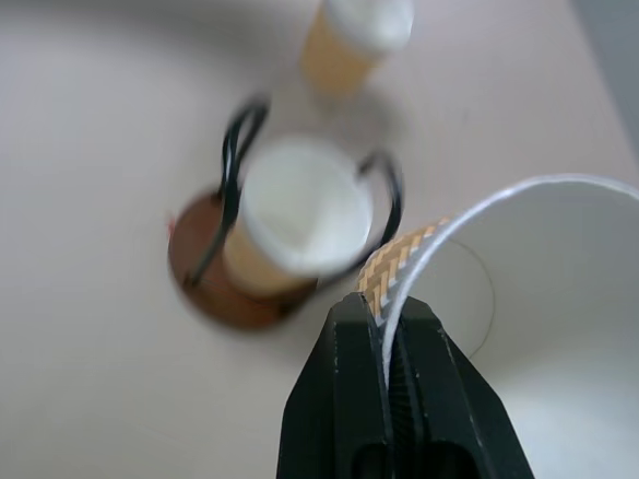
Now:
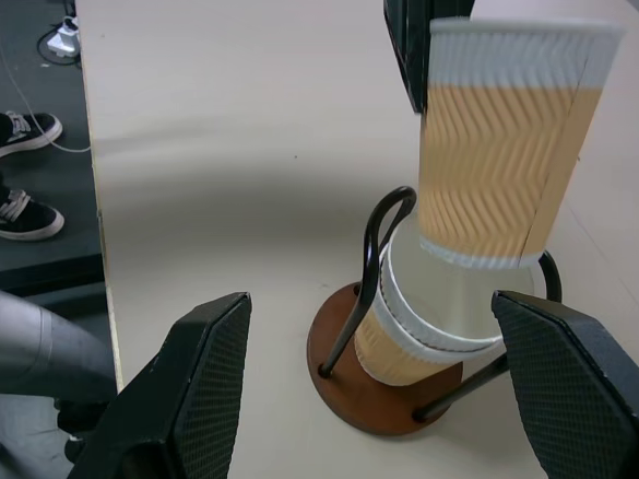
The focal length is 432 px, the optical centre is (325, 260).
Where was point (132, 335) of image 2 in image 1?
out of view
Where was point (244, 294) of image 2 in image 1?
on the gripper
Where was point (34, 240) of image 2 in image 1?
out of view
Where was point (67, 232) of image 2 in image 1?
out of view
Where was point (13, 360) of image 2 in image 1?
out of view
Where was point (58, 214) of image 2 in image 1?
out of view
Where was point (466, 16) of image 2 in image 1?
out of view
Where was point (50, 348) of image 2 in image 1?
out of view
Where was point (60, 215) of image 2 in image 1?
out of view
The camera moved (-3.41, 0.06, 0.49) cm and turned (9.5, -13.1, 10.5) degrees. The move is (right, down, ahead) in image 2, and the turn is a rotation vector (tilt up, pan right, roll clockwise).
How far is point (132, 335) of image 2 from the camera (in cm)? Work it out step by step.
Same point in image 1: out of view, so can't triangulate
Depth ~ 27.4 cm
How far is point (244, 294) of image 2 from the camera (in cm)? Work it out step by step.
Same point in image 1: it moves with the camera, so can't triangulate
Depth ~ 10.2 cm
